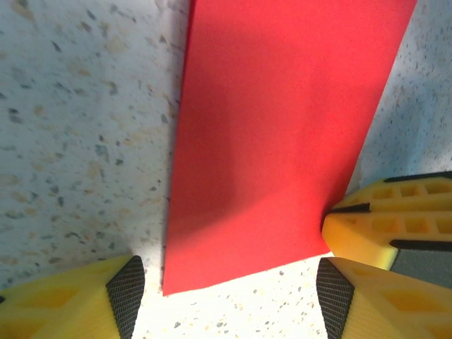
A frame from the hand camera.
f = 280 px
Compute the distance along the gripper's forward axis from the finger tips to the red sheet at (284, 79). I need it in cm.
4.3
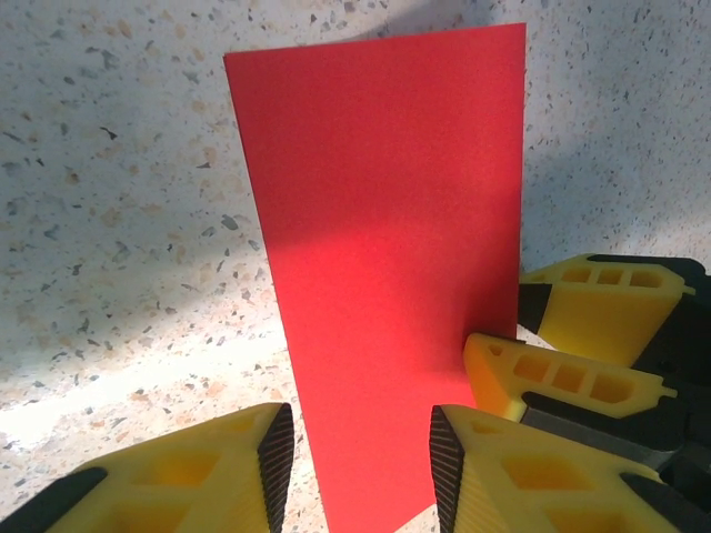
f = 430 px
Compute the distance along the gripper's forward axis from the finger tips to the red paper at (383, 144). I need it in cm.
6.7
